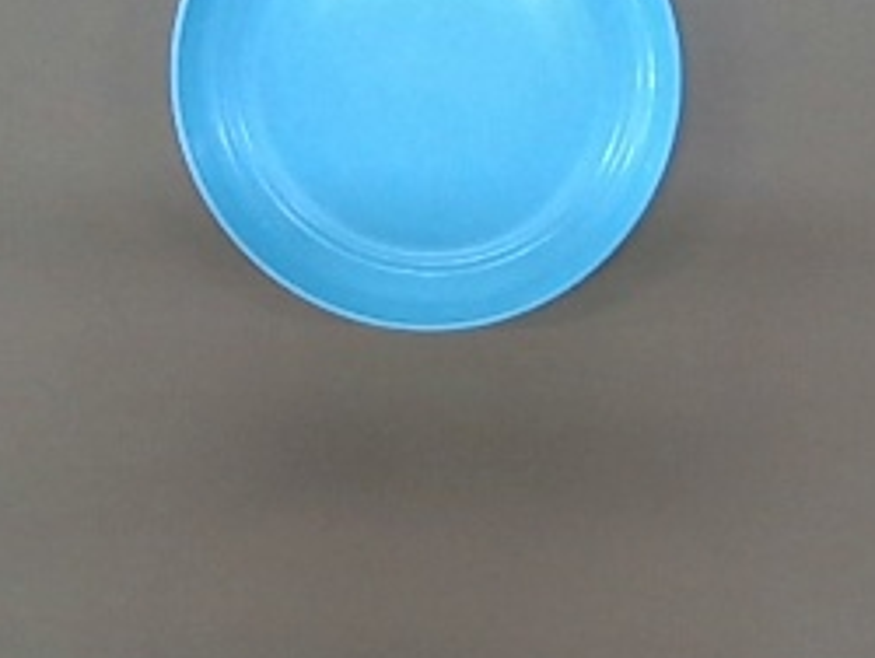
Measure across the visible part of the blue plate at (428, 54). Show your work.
Real size ≈ 19.7 cm
Edge pixels: (173, 75), (680, 75)
Apparent size = 680 - 173 = 507 px
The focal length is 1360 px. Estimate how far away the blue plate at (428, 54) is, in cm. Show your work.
Depth = focal length · real size / apparent size = 1360 · 19.7 / 507 = 52.8 cm
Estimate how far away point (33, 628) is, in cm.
61.5
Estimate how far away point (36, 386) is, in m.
0.59
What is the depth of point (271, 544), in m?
0.60
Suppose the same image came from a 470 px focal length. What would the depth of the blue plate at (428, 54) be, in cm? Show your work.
Depth = focal length · real size / apparent size = 470 · 19.7 / 507 = 18.3 cm
